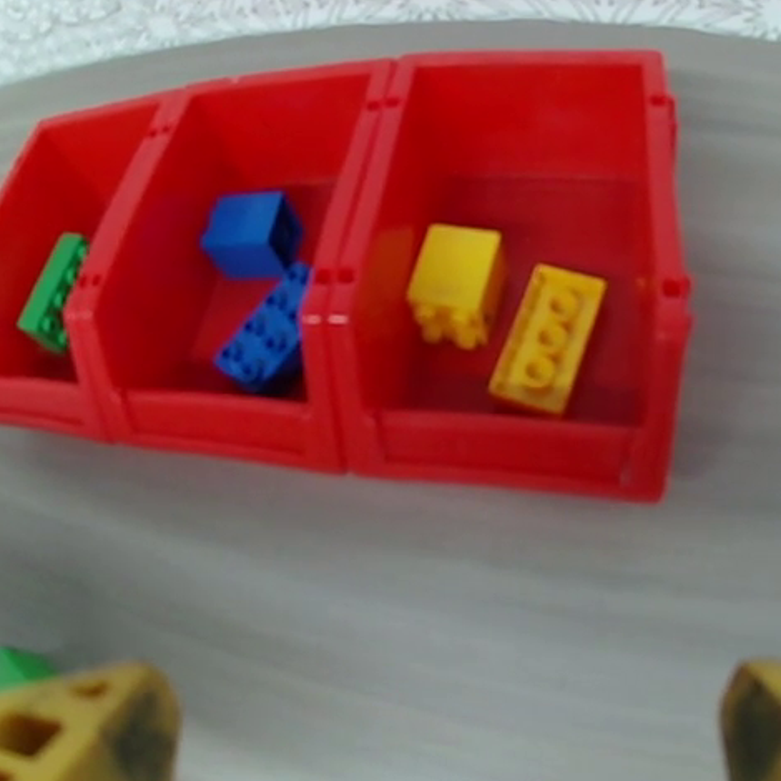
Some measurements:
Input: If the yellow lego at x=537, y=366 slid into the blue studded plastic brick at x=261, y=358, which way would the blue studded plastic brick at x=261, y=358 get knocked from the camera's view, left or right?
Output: left
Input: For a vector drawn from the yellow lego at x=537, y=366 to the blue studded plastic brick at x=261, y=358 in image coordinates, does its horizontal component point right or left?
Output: left
